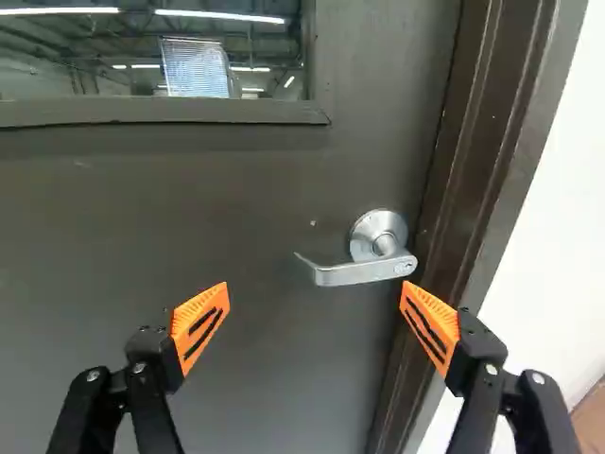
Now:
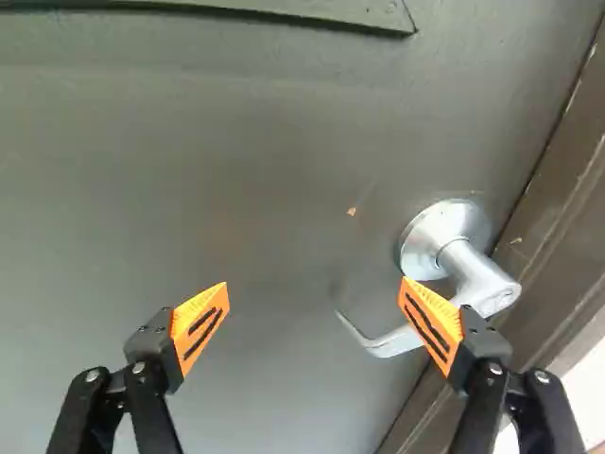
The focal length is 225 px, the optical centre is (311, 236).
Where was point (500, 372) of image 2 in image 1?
on the gripper
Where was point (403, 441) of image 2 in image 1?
[387, 414]
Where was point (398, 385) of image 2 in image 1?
[373, 360]
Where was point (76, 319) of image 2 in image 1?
[120, 319]
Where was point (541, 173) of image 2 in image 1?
[430, 188]
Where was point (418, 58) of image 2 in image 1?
[338, 131]
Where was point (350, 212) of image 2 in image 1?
[312, 223]
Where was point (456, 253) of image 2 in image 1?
[382, 243]
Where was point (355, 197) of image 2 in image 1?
[314, 213]
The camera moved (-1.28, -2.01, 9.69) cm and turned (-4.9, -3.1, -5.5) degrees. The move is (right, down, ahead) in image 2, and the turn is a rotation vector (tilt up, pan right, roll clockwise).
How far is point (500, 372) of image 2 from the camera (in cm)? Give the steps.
In image 1: it moves with the camera, so can't triangulate
Depth ≈ 10.0 cm
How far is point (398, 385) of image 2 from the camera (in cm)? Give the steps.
In image 1: (373, 360)
Lens distortion: small
Corrected for the turn = (373, 360) rotated by (4.9, 3.1, 5.5) degrees = (372, 343)
Shift in y = 343 − 385 = -42 px
Pixels from centre = 343 − 236 = 107 px
Depth = (focal length × move down − pixels from centre × move ahead) ÷ shift = (225 × (-2.01) − 107 × 9.69) ÷ (-42) = (-452.25 − 1036.83) ÷ (-42) = -1489.08 ÷ (-42) = 35.5 cm
